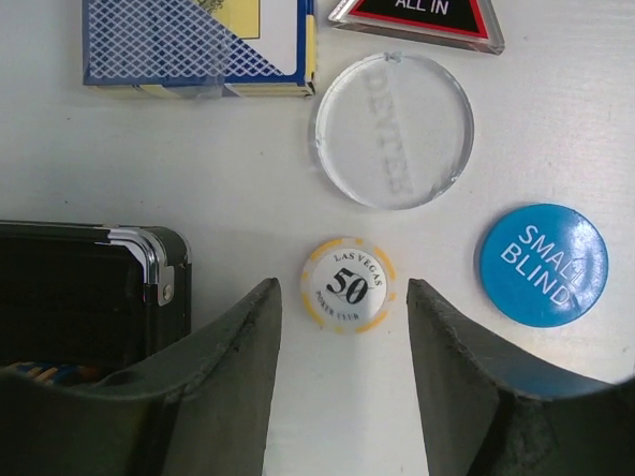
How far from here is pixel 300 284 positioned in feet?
0.657

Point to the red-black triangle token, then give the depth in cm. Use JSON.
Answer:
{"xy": [418, 6], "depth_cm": 17.8}

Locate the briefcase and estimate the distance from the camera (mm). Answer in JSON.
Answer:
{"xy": [31, 285], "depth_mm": 210}

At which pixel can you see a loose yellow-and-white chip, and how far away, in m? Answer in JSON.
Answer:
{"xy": [348, 285], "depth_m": 0.197}

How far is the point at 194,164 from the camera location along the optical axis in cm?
20.4

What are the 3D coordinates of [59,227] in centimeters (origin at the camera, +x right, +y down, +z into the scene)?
(-9.5, -0.4, 17.6)

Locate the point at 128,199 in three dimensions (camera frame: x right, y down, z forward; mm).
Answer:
(-84, -17, 210)

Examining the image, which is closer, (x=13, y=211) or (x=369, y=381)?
(x=369, y=381)

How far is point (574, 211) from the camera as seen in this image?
0.177m

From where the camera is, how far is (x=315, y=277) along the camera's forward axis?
19.9cm

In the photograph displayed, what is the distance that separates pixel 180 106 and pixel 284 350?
115 millimetres

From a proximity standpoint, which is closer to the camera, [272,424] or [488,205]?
[488,205]

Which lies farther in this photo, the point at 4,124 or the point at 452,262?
the point at 4,124

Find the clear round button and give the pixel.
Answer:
(394, 130)

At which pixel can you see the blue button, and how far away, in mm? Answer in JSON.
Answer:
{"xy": [542, 263], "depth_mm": 180}

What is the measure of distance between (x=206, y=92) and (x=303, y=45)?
43mm

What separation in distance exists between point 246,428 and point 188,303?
10.7cm

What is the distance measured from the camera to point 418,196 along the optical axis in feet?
0.612

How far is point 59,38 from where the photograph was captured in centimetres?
21.0

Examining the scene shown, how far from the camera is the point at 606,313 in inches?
7.13

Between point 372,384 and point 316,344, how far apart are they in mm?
30

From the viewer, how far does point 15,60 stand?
8.43 inches

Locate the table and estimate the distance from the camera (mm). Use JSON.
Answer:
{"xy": [106, 158], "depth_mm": 210}
